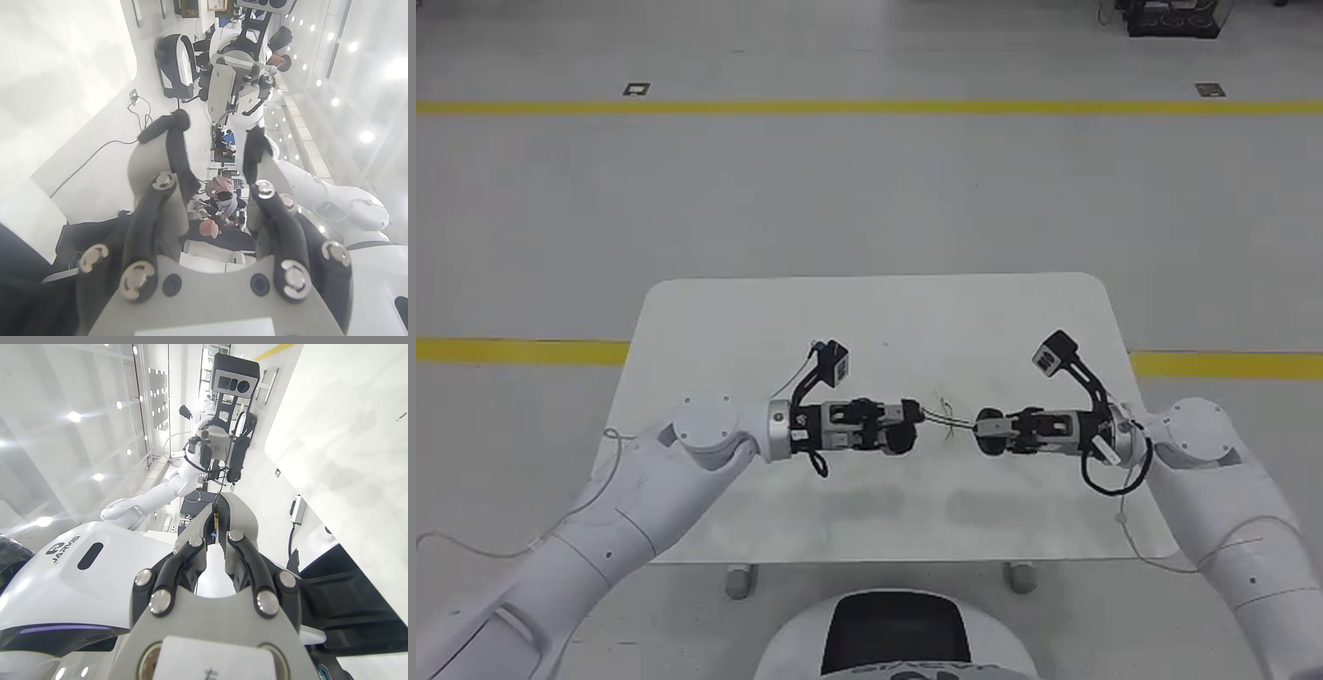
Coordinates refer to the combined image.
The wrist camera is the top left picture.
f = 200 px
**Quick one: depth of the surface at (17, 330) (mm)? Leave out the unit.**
545

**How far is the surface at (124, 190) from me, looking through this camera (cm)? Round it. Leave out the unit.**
183

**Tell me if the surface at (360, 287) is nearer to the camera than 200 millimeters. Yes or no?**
No.

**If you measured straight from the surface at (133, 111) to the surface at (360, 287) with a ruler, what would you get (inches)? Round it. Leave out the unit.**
74

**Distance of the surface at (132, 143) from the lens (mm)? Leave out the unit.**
1877

